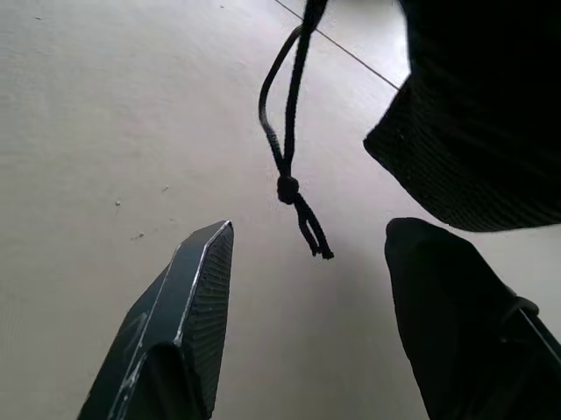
Q: Quick one: depth of the point at x=398, y=262, in meters?
A: 0.091 m
Q: Which is closer to the camera if you compare the point at x=387, y=250 and the point at x=188, y=281?
A: the point at x=188, y=281
Q: which one closer to camera, the point at x=157, y=226 or the point at x=504, y=217?
A: the point at x=504, y=217
